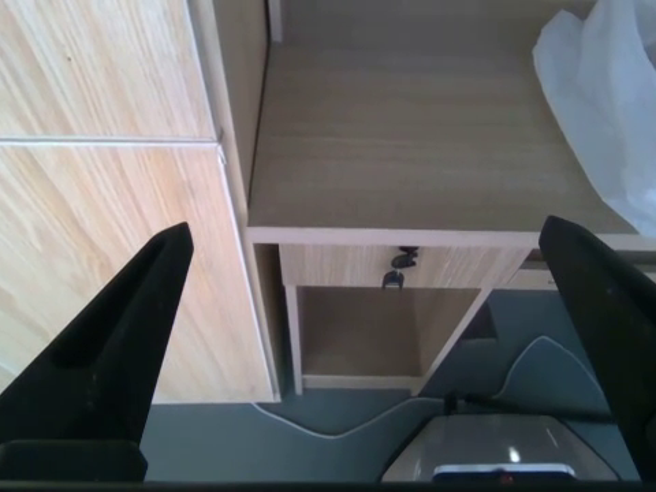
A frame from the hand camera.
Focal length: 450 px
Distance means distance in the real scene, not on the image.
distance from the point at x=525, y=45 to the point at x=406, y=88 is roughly 22.4 cm
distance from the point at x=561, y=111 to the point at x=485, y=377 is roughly 77.0 cm
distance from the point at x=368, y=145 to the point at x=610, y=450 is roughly 98.8 cm
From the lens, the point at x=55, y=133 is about 36.3 cm away.
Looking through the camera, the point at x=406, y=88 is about 61.4 cm away.
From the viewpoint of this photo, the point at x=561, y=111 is 54.8 cm away.
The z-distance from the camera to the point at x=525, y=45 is 69.0 cm.
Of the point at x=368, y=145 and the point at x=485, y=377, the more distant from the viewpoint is the point at x=485, y=377.
